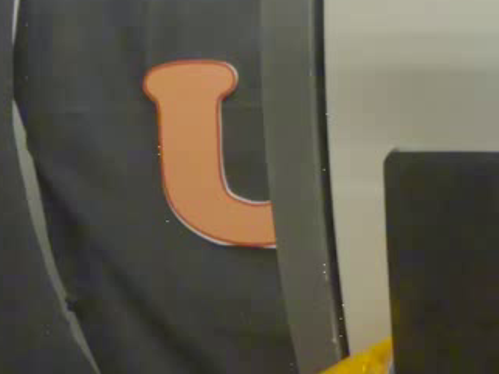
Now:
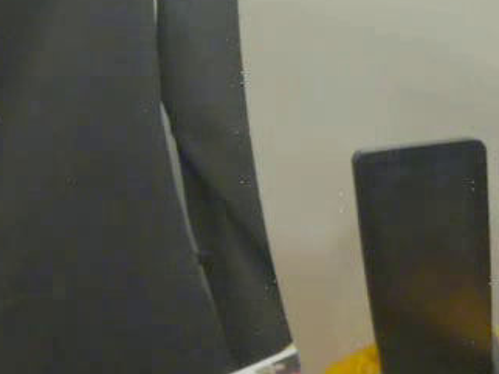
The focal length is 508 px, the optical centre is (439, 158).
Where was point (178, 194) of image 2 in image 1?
[46, 219]
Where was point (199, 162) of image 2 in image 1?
[66, 182]
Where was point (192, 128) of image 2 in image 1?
[60, 142]
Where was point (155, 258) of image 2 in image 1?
[24, 293]
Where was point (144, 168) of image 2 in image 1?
[8, 189]
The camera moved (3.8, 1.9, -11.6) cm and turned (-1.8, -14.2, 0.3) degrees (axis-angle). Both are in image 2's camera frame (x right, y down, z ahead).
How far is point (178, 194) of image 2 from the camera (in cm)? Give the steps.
Match in image 1: (46, 219)
Lens distortion: too large to triangulate
Depth ≈ 109.7 cm
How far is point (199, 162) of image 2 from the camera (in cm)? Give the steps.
Match in image 1: (66, 182)
Lens distortion: too large to triangulate
Depth ≈ 108.5 cm
